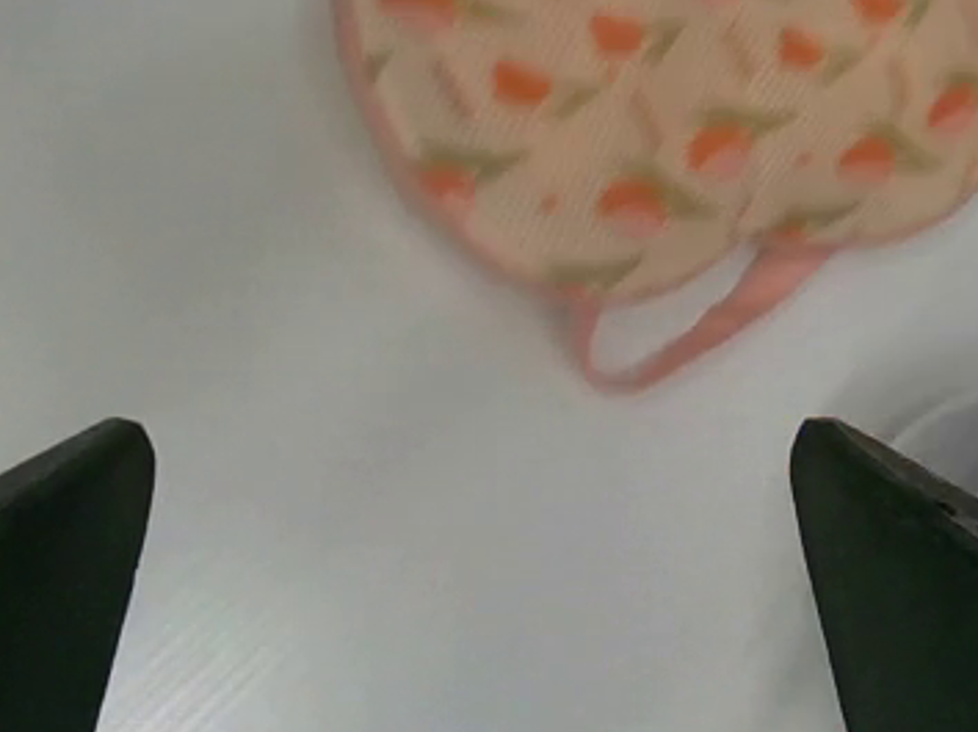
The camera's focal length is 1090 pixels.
fingertip-to-laundry bag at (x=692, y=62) distance:
11.8 inches
